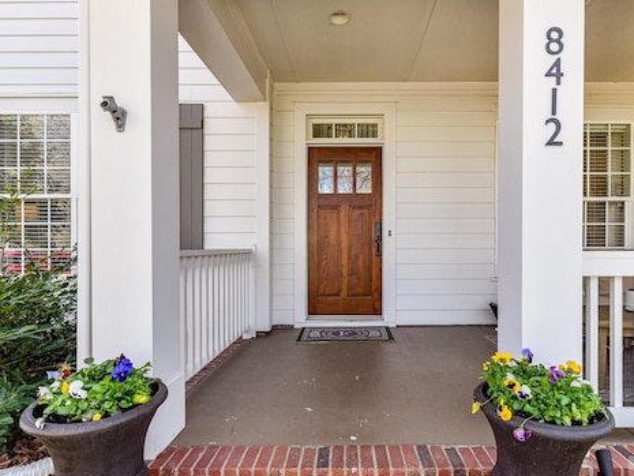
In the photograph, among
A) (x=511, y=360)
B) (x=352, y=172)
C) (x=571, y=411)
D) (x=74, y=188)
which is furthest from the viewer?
(x=352, y=172)

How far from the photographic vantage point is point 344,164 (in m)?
4.39

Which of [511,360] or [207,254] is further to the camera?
[207,254]

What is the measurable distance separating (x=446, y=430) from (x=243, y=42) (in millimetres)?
3051

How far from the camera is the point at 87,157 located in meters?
1.81

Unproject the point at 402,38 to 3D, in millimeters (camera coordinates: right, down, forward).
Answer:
(715, -1639, 3261)

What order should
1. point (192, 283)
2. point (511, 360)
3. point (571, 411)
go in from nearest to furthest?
point (571, 411) < point (511, 360) < point (192, 283)

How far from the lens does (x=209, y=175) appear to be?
4049 millimetres

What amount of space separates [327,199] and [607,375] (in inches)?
114

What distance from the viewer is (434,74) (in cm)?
398

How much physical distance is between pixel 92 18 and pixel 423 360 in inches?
115

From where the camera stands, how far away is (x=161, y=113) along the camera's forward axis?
73.3 inches

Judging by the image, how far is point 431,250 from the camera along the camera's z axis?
4254mm

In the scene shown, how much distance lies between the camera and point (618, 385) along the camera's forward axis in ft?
6.16

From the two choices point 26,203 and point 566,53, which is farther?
point 26,203

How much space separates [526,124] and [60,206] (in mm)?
3908

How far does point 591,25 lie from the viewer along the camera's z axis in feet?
9.86

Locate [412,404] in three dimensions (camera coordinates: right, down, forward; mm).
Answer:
(545, 946, 2203)

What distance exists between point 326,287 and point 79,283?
283 cm

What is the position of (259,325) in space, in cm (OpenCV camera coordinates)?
(-57, 88, 396)

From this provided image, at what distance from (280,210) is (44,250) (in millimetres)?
2238

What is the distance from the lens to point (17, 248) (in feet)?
12.3
